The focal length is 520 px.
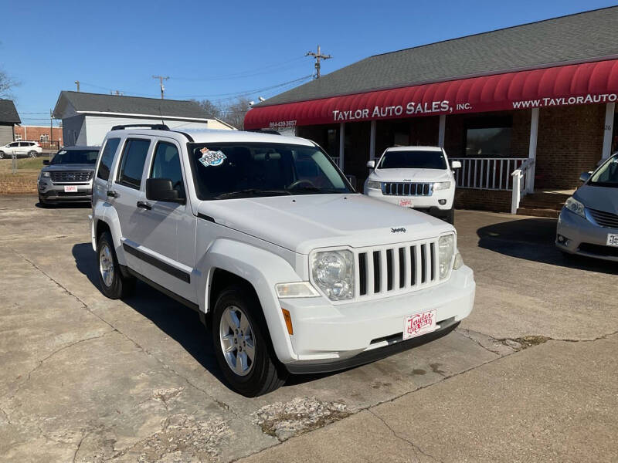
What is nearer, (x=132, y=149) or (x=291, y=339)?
(x=291, y=339)

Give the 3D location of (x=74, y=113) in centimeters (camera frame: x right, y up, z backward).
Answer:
(-1744, 877, -3875)

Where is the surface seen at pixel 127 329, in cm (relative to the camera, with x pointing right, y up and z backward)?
(-172, -93, -492)

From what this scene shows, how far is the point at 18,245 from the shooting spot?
9062 mm

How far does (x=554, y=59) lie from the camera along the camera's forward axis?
1366cm

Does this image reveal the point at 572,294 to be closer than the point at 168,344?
No

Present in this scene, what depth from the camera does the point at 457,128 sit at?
18203 millimetres

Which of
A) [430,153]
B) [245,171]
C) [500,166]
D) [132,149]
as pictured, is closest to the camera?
[245,171]

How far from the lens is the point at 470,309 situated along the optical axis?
13.0 ft

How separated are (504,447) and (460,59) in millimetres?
17060

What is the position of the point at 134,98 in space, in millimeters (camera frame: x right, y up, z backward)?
(-14205, 10818, -42281)

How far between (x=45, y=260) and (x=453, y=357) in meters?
6.41

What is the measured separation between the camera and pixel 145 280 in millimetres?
5020

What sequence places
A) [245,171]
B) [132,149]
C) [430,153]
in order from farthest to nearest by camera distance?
[430,153] → [132,149] → [245,171]

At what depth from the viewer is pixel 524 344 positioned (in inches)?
182

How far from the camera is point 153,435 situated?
3.11m

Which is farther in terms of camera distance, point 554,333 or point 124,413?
point 554,333

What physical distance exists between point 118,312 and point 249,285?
8.59ft

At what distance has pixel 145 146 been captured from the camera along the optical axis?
17.0ft

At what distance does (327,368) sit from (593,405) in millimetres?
1820

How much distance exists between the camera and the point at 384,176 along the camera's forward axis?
11320mm

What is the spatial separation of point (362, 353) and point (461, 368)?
1.22 meters

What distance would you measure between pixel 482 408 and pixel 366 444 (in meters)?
0.92
